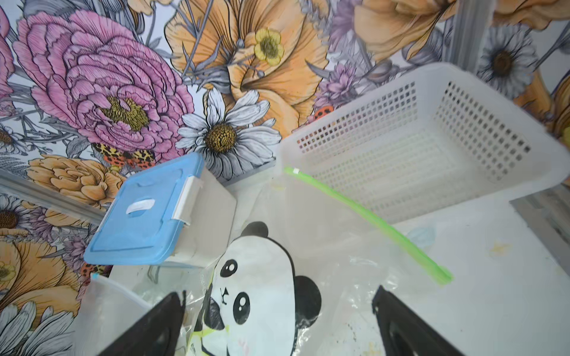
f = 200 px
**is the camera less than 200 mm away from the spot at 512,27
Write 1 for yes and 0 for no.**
0

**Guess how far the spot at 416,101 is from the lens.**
410 mm

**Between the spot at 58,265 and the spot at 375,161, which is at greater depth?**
the spot at 58,265

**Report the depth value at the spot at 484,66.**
382 mm

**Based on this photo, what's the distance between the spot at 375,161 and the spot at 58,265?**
978 mm

